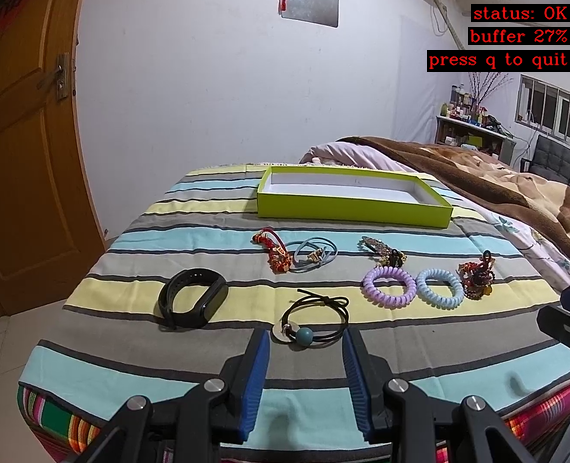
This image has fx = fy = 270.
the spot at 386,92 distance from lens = 5.5 feet.
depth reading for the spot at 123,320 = 0.6 feet.
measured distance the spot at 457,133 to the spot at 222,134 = 7.2 feet.
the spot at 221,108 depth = 4.1 feet.
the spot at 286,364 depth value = 0.5 feet.
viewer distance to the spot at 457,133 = 6.9 feet.
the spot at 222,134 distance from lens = 4.3 feet.
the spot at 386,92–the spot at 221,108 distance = 4.0 feet.
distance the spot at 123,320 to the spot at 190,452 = 0.6 feet.
